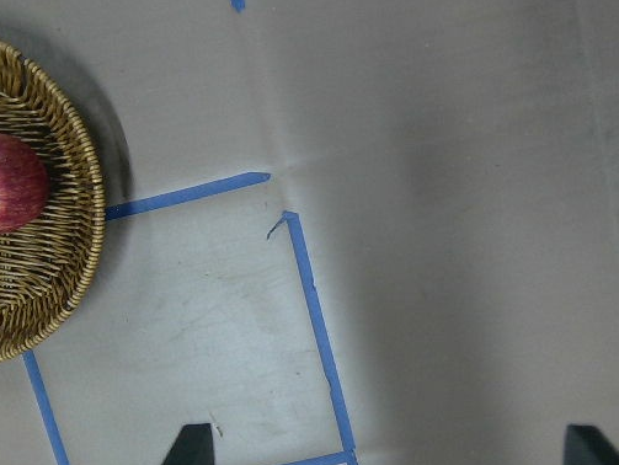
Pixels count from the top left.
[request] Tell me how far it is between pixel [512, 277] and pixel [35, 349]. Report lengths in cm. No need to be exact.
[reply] About 39 cm
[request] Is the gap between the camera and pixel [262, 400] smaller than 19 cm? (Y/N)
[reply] N
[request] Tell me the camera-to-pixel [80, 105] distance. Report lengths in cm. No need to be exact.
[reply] About 44 cm
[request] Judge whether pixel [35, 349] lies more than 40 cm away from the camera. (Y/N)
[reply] Y
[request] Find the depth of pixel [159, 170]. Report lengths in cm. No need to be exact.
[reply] About 45 cm
